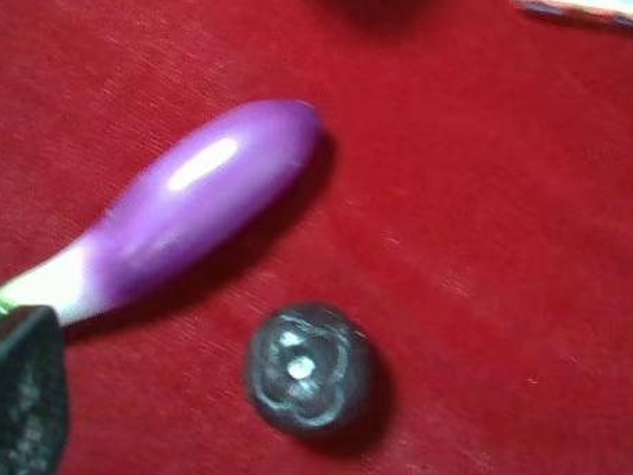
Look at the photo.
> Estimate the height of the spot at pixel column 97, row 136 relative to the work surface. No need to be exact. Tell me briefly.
It's 0 millimeters up.
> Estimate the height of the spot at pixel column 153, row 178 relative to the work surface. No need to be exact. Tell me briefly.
Its height is 42 millimeters.
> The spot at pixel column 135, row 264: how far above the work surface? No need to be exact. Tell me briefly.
Its height is 37 millimeters.
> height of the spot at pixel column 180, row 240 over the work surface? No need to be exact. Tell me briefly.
Its height is 38 millimeters.
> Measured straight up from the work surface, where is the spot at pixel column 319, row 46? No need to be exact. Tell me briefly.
Its height is 0 millimeters.
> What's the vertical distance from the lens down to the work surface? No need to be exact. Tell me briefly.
The camera is at 426 millimeters.
